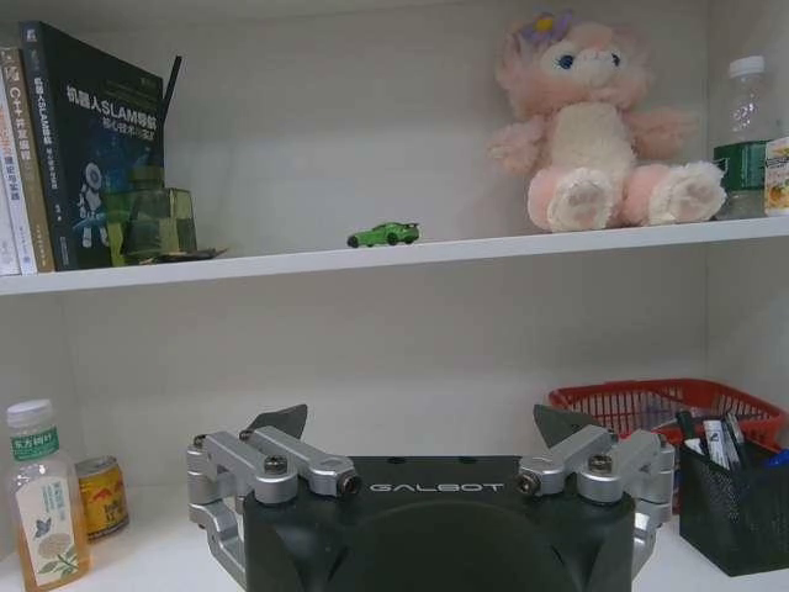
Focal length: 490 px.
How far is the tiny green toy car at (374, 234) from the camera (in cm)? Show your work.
Real size ~ 7.7 cm
Endpoints: (350, 236), (419, 232)
Size in pixels = sqrt((419 - 350)**2 + (236 - 232)**2) = 69 px
Depth = focal length * real size / size in pixels = 490 * 7.7 / 69 = 54.7 cm
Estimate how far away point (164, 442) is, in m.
0.750
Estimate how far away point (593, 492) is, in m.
0.130
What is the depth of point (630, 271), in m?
0.707
